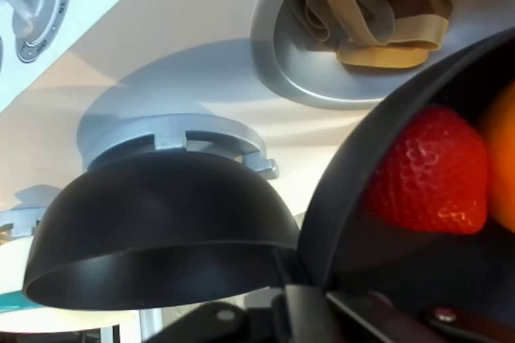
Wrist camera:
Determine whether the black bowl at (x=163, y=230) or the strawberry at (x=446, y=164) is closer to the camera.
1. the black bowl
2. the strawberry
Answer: 2
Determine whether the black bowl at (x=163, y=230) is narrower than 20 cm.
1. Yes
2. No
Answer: 1
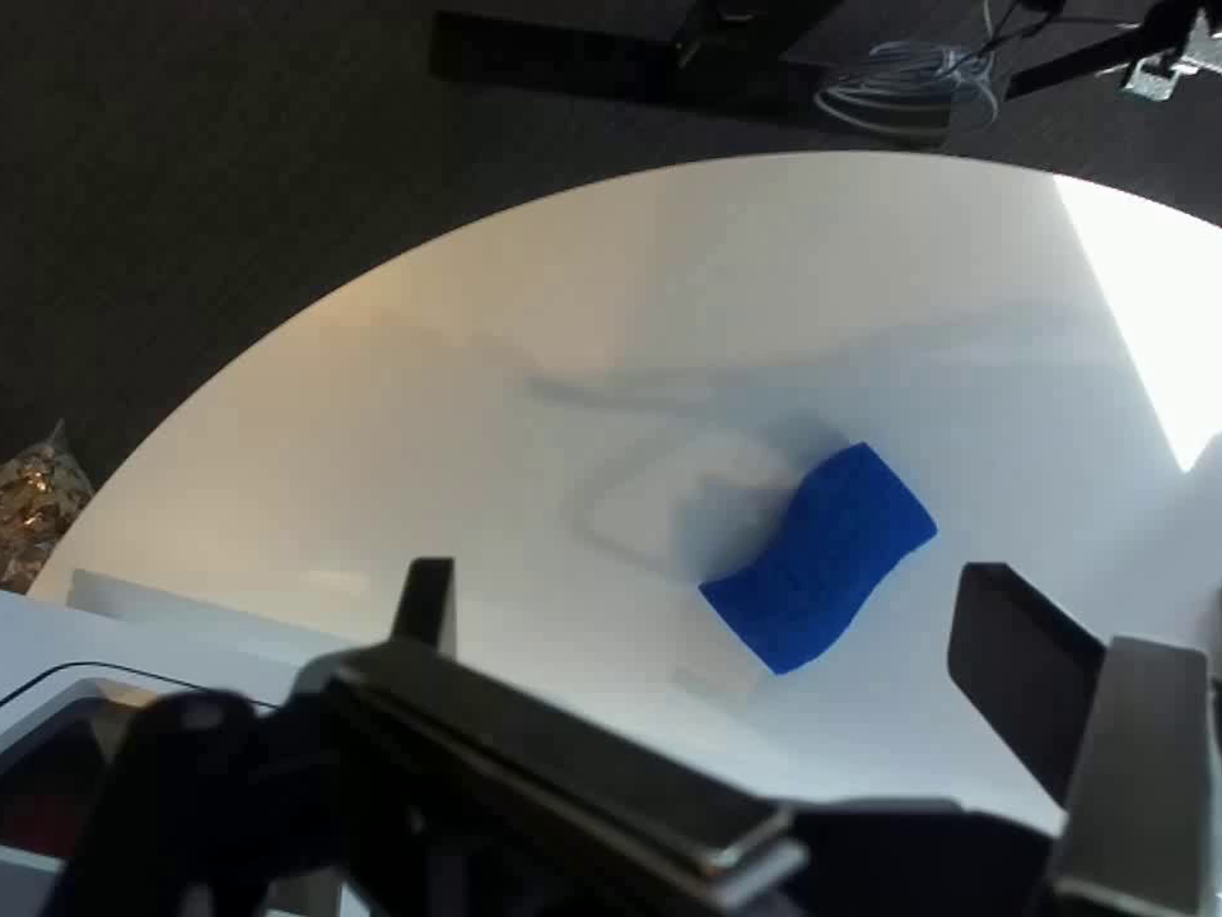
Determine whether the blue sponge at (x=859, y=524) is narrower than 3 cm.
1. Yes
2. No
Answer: 2
